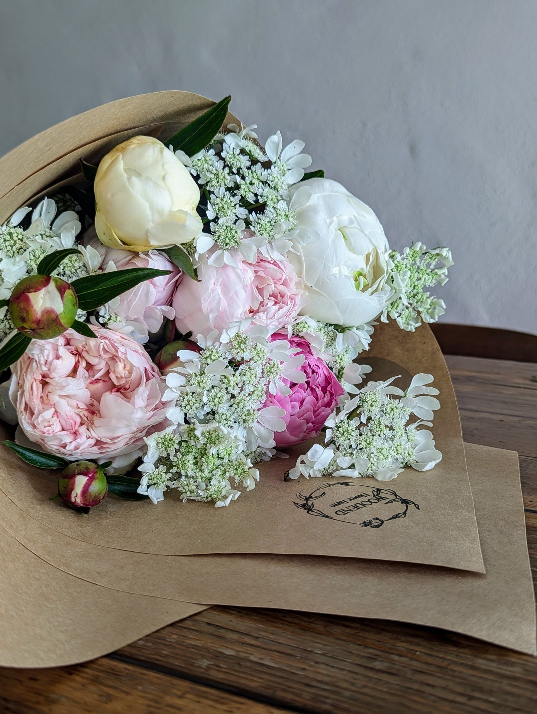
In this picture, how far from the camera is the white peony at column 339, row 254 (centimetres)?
~49.0 cm

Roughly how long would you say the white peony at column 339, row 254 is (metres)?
~0.100 m

